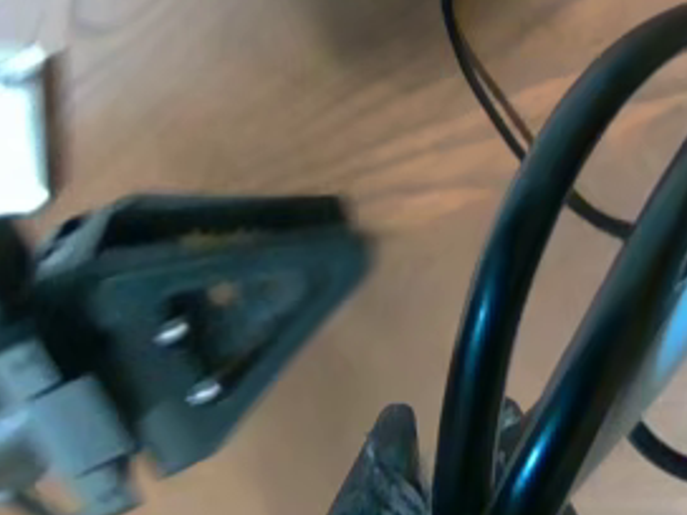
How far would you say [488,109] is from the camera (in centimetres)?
34.2

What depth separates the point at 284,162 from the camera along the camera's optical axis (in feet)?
1.547

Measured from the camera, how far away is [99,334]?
23.8 cm

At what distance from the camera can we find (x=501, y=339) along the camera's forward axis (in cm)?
8.0

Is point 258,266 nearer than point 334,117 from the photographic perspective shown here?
Yes

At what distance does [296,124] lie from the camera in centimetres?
45.2

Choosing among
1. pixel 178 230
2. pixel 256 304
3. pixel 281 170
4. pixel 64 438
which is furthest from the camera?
pixel 281 170

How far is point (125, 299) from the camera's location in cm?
23.6

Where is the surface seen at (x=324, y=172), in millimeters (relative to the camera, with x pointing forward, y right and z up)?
(444, -9, 46)

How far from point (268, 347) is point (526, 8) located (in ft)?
0.548

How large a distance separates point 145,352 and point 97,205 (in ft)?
1.578

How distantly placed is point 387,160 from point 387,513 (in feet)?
1.117

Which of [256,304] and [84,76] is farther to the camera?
[84,76]

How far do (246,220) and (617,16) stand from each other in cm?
15.1

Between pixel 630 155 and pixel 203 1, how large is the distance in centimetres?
30.1

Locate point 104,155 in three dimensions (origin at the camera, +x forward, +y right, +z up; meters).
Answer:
(0.658, -0.184, 0.081)

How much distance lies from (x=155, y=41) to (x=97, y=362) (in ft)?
1.187

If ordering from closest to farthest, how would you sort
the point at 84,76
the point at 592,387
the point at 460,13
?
1. the point at 592,387
2. the point at 460,13
3. the point at 84,76

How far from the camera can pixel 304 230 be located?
26.1cm

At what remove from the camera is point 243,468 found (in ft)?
1.988

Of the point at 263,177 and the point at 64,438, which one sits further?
the point at 263,177

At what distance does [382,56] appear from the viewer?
38.5cm

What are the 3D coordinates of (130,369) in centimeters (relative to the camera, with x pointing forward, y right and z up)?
(24.2, -5.9, -3.1)
